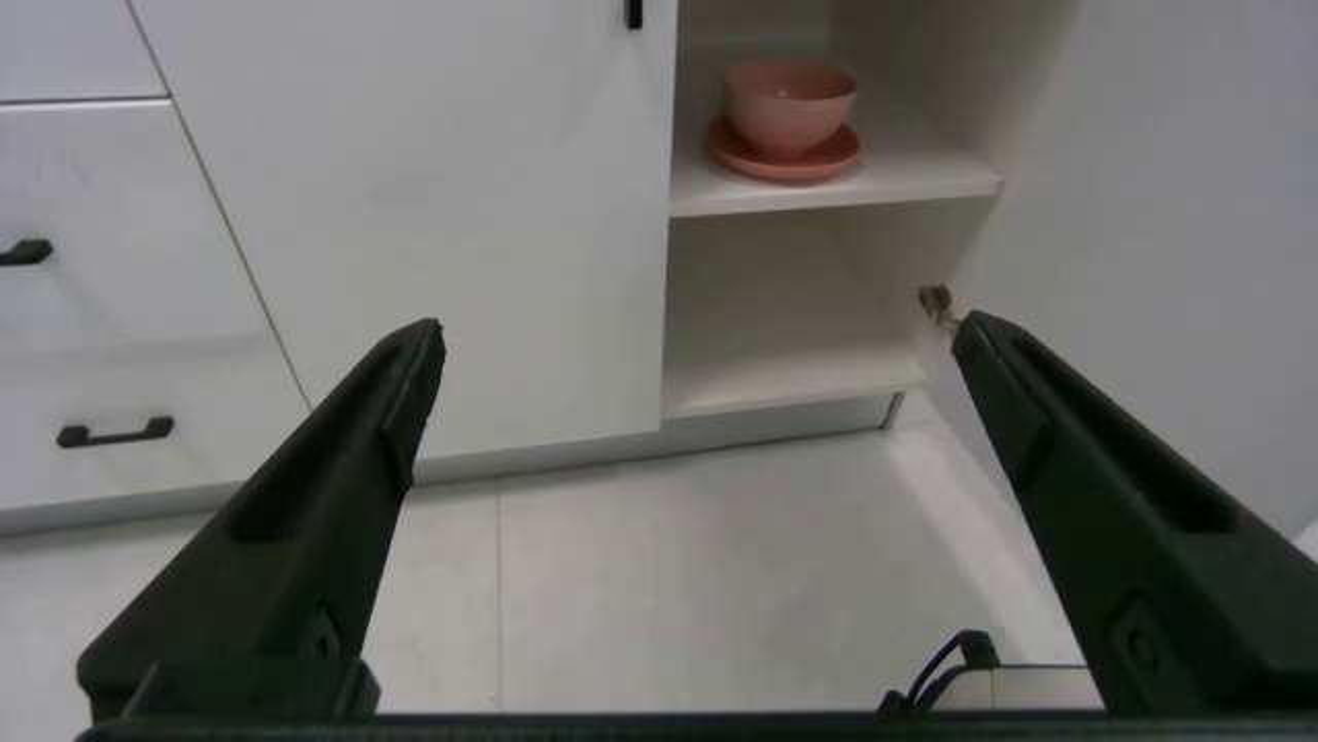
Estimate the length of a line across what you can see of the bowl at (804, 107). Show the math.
Physical span ≈ 12.2 cm
Opposite edges: (725, 107), (849, 107)
Span in pixels = 849 − 725 = 124 px
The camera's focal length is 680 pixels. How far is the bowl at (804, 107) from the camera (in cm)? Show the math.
Distance = focal length × physical span ÷ span in pixels = 680 × 12.2 ÷ 124 = 66.9 cm
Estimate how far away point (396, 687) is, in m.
0.676
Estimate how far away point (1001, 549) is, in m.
0.820
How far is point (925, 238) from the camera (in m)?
0.833
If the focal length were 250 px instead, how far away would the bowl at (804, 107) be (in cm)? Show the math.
Distance = focal length × physical span ÷ span in pixels = 250 × 12.2 ÷ 124 = 24.6 cm
